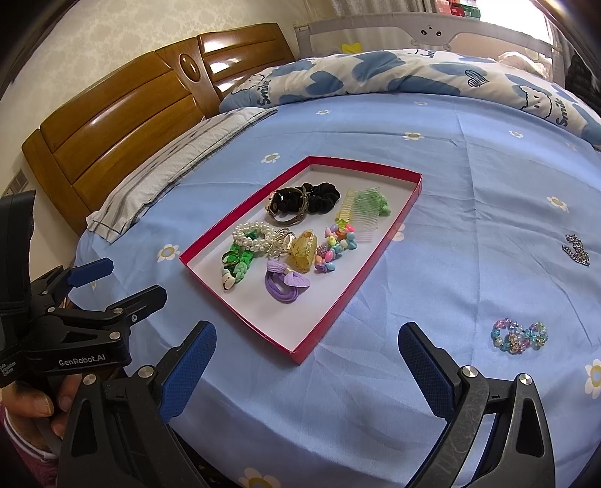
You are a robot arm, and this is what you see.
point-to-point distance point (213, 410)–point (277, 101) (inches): 40.8
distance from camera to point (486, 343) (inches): 5.7
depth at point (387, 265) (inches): 9.0
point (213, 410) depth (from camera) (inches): 6.3
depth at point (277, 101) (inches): 32.2
